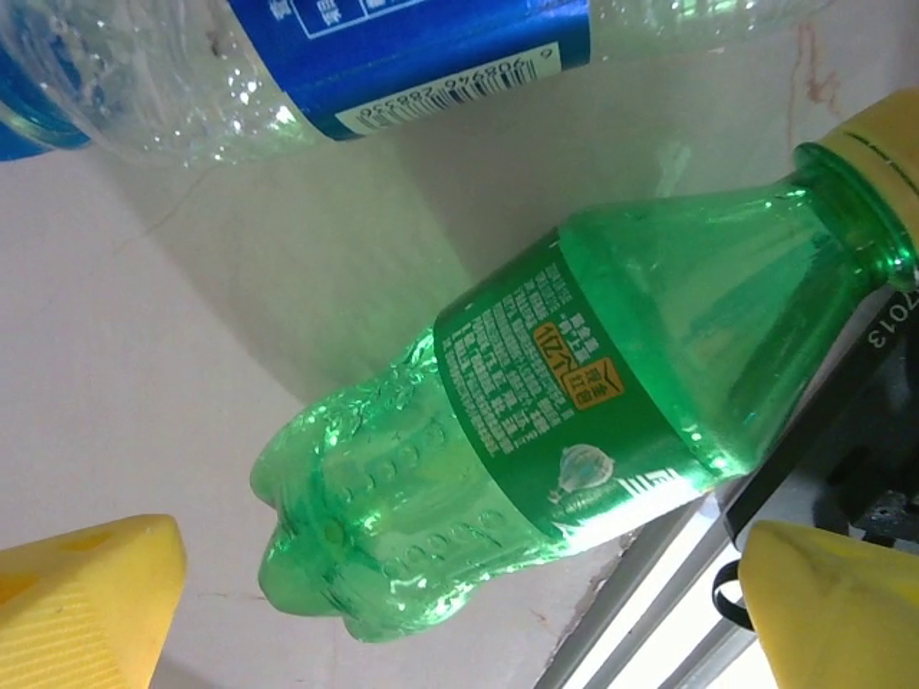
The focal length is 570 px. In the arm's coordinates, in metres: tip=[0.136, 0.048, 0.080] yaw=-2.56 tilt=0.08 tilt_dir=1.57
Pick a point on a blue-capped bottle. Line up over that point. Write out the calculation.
Blue-capped bottle: at (263, 50)
Going straight down, the gripper lands at: (466, 502)
Gap right in the picture ≈ -0.027 m
Gap up in the picture ≈ 0.072 m
Picture right, in the arm's axes = (cos(yaw), sin(yaw)) = (cos(-2.56), sin(-2.56)) = (-0.836, -0.549)
Picture up, in the arm's axes = (-sin(yaw), cos(yaw)) = (0.549, -0.836)
Move = gap right × picture right + gap up × picture up = -0.027 × (-0.836, -0.549) + 0.072 × (0.549, -0.836) = (0.062, -0.045) m
New position = tip + move = (0.136, 0.048) + (0.062, -0.045) = (0.198, 0.003) m
Length of the move = √(0.062² + (-0.045)²) = 0.077 m
Already lined up (within 0.02 m)? 0.077 ≥ 0.02, so no
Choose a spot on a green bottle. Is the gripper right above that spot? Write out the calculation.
Green bottle: at (623, 372)
Going straight down, the gripper lands at: (466, 502)
Gap right in the picture ≈ 0.025 m
Gap up in the picture ≈ 0.025 m
Picture right, in the arm's axes = (cos(yaw), sin(yaw)) = (cos(-2.56), sin(-2.56)) = (-0.836, -0.549)
Picture up, in the arm's axes = (-sin(yaw), cos(yaw)) = (0.549, -0.836)
Move = gap right × picture right + gap up × picture up = 0.025 × (-0.836, -0.549) + 0.025 × (0.549, -0.836) = (-0.007, -0.035) m
New position = tip + move = (0.136, 0.048) + (-0.007, -0.035) = (0.129, 0.013) m
Length of the move = √((-0.007)² + (-0.035)²) = 0.036 m
Lined up (within 0.02 m)? 0.036 ≥ 0.02, so no
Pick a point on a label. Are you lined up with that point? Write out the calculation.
Label: at (365, 65)
Going straight down, the gripper lands at: (466, 502)
Gap right in the picture ≈ -0.014 m
Gap up in the picture ≈ 0.070 m
Picture right, in the arm's axes = (cos(yaw), sin(yaw)) = (cos(-2.56), sin(-2.56)) = (-0.836, -0.549)
Picture up, in the arm's axes = (-sin(yaw), cos(yaw)) = (0.549, -0.836)
Move = gap right × picture right + gap up × picture up = -0.014 × (-0.836, -0.549) + 0.070 × (0.549, -0.836) = (0.050, -0.051) m
New position = tip + move = (0.136, 0.048) + (0.050, -0.051) = (0.186, -0.003) m
Length of the move = √(0.050² + (-0.051)²) = 0.071 m
Lined up (within 0.02 m)? 0.071 ≥ 0.02, so no
